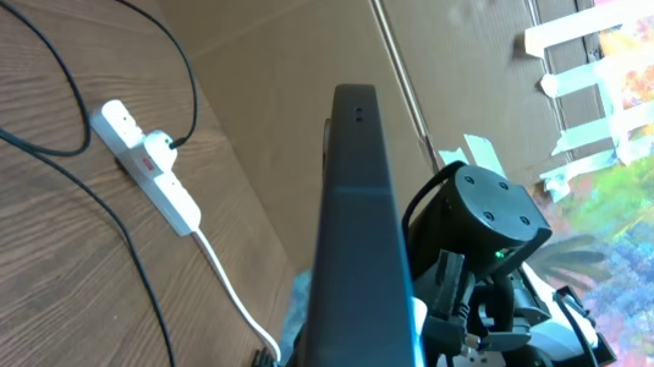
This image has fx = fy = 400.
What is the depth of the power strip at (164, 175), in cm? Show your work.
Physical size ≈ 19.9 cm
Endpoints: (106, 103), (200, 218)
Size in pixels = √((200 - 106)² + (218 - 103)²) = 149 px
Distance from the camera = focal length · physical size / size in pixels = 400 · 19.9 / 149 = 53.4 cm
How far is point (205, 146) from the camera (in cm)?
82.3
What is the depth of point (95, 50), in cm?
57.1
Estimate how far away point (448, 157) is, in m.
0.97
